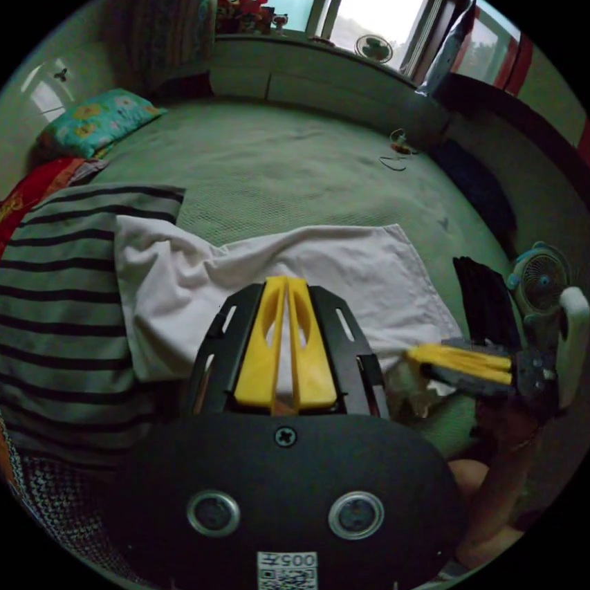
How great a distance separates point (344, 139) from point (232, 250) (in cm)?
81.4

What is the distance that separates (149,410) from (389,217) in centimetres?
60.3

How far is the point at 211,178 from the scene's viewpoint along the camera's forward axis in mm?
378

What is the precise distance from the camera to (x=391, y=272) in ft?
1.185

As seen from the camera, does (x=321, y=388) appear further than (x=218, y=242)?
No

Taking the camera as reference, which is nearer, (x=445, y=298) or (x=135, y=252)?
(x=135, y=252)

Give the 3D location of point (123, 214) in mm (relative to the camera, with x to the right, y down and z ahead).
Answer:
(-214, -99, 174)

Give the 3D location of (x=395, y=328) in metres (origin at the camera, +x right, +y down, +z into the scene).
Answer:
(0.173, 0.057, 0.308)

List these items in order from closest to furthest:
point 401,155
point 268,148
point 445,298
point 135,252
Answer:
point 135,252, point 445,298, point 268,148, point 401,155

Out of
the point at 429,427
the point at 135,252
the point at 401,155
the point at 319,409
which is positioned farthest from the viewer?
the point at 401,155

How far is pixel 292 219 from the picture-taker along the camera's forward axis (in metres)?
0.367

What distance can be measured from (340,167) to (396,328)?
0.515 metres

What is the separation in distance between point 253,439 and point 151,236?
233mm

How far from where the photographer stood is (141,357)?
16.3 cm

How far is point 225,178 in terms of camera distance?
0.385 m

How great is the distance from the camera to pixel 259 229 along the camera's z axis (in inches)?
13.34

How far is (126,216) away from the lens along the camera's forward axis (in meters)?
0.168

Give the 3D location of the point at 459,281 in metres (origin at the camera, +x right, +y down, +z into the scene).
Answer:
(0.432, -0.032, 0.406)

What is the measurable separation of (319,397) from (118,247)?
0.807 feet

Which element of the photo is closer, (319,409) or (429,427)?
(319,409)

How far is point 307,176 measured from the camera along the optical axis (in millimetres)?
454

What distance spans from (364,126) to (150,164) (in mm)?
1232

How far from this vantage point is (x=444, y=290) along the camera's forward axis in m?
0.381
